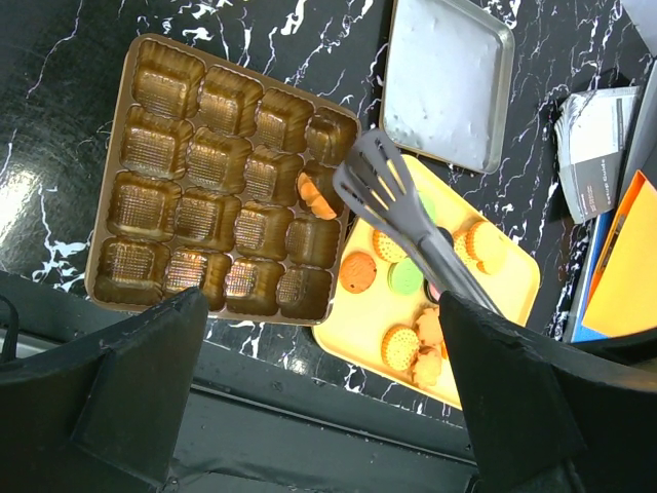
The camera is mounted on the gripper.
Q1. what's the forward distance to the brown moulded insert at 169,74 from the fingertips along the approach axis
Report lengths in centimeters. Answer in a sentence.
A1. Depth-wise, along the approach, the brown moulded insert at 169,74 lies in front of the fingers by 20.9 cm.

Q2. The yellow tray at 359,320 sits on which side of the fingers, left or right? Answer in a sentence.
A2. In this image, the yellow tray at 359,320 sits on the gripper's right.

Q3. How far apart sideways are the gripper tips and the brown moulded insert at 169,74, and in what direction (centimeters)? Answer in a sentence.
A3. The lateral offset of the brown moulded insert at 169,74 from the gripper fingertips is 11.9 cm to the left.

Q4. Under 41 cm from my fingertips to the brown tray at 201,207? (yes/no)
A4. Yes.

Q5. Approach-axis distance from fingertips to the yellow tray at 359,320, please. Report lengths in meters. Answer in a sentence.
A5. Along the gripper's pointing direction, the yellow tray at 359,320 lies ahead of the fingertips by 0.132 m.

